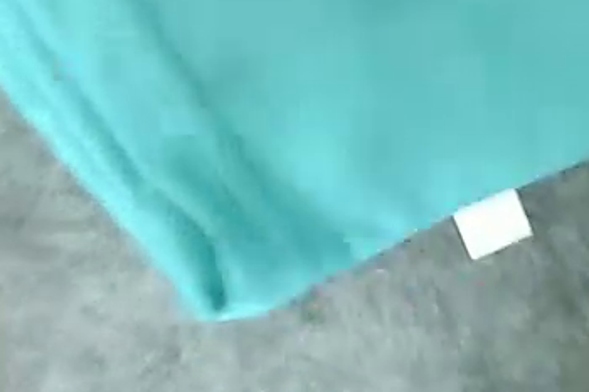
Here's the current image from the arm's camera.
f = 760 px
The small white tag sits 17.4 cm from the camera.
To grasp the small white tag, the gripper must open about 1.5 cm.
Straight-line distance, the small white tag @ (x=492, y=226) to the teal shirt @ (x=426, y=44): 4.4 cm.
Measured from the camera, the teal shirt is 15.5 cm away.
